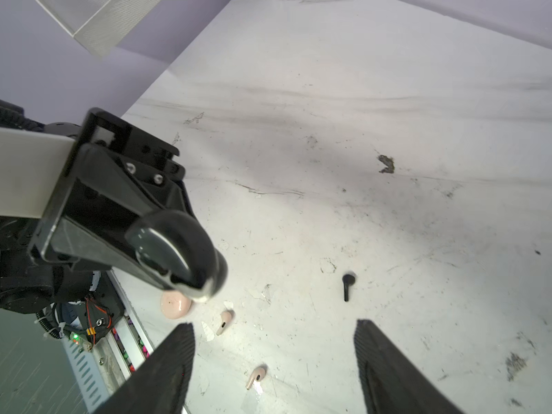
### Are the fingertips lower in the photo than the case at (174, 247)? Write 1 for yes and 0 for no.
1

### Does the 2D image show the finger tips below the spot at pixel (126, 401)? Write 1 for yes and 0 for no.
0

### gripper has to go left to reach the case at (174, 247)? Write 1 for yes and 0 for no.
1

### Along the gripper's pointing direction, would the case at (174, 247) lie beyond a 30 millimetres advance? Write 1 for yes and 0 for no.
0

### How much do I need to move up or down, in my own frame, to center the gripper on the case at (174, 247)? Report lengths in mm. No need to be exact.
29 up

